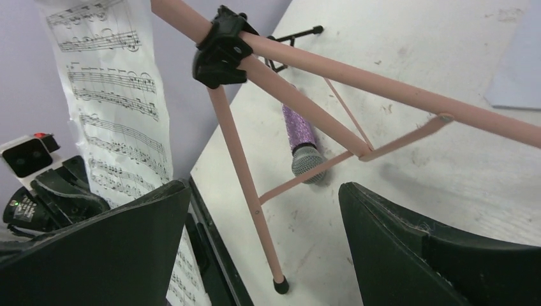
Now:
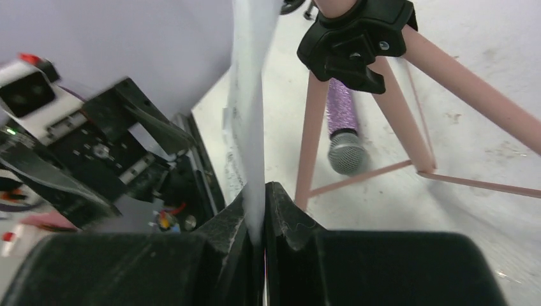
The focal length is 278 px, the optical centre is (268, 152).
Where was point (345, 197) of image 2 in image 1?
[317, 204]
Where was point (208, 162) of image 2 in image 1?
[208, 214]
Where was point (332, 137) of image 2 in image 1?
[293, 153]
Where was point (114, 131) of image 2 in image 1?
moved
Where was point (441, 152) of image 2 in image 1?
[384, 139]
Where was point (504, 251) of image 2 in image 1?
[449, 206]
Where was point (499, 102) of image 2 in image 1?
[331, 65]
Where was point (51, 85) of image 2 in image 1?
[50, 151]
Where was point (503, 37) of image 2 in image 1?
[409, 37]
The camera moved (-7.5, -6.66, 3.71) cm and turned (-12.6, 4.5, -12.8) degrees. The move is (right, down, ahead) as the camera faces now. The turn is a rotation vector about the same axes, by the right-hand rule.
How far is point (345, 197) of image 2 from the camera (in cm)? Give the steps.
In image 1: (317, 204)
Lens distortion: small
With the camera's turn undone = (317, 204) rotated by (12.6, -4.5, 12.8) degrees = (288, 149)
Disparity in x = 288 − 345 = -57 px
Pixels from centre = 288 − 268 = 20 px
Depth = (focal length × move right − pixels from centre × move ahead) ÷ disparity = (278 × (-7.5) − 20 × 3.71) ÷ (-57) = (-2085 − 74.2) ÷ (-57) = -2159.2 ÷ (-57) = 37.9 cm
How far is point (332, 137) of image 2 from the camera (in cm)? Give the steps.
In image 1: (293, 153)
Lens distortion: small
With the camera's turn undone = (293, 153) rotated by (12.6, -4.5, 12.8) degrees = (278, 95)
Disparity in x = 278 − 332 = -54 px
Pixels from centre = 278 − 268 = 10 px
Depth = (focal length × move right − pixels from centre × move ahead) ÷ disparity = (278 × (-7.5) − 10 × 3.71) ÷ (-54) = (-2085 − 37.1) ÷ (-54) = -2122.1 ÷ (-54) = 39.3 cm
